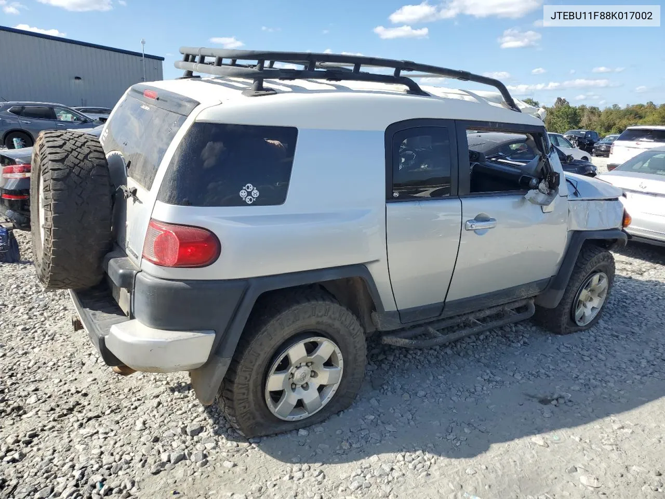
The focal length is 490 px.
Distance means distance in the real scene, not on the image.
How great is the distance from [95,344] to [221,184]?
108 centimetres

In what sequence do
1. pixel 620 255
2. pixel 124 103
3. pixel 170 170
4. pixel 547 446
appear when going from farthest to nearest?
pixel 620 255 > pixel 124 103 > pixel 547 446 > pixel 170 170

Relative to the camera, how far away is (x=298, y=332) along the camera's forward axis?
9.11 ft

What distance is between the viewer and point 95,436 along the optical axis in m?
2.77

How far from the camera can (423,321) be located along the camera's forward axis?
3385 mm

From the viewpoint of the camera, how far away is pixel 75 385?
3.23m

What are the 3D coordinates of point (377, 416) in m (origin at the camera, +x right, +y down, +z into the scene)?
(0.29, 1.08, 3.15)

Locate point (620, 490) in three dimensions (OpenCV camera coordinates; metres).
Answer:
(1.56, 1.31, 2.65)

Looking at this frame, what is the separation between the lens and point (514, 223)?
3594mm

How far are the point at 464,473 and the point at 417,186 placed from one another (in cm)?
170

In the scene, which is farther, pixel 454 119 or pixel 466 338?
pixel 466 338

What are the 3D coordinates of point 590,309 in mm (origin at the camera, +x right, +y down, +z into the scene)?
(2440, 568, 4609)

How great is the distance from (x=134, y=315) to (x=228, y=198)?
772 millimetres

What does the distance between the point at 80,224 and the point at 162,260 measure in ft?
2.00

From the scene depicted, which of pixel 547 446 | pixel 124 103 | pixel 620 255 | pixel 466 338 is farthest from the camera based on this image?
pixel 620 255

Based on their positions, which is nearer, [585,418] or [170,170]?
[170,170]

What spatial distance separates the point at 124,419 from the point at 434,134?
2.64 meters

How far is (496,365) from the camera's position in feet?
12.8

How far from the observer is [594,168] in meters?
14.8

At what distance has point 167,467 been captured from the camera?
259cm

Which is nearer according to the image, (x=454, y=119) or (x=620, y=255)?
(x=454, y=119)

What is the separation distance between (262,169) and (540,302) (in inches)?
115

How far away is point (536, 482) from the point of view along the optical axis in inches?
105
